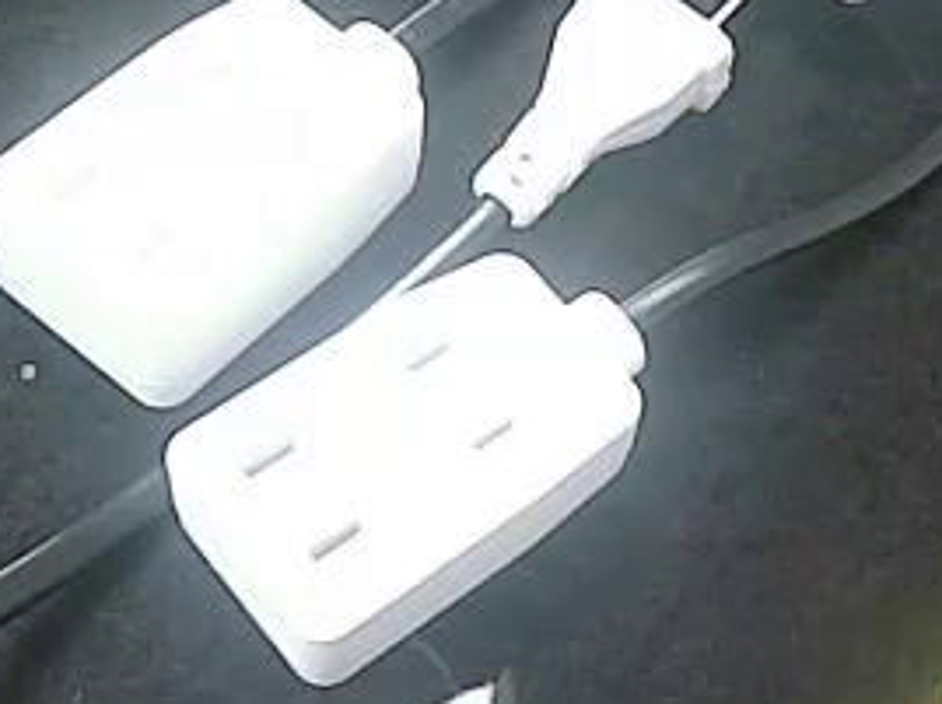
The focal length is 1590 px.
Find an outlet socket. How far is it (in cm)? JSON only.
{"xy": [404, 467], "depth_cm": 17.5}
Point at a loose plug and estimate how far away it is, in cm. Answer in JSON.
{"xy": [607, 57], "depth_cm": 21.1}
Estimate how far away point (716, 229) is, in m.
0.218
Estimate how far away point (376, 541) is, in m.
0.172
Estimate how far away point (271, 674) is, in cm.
18.1
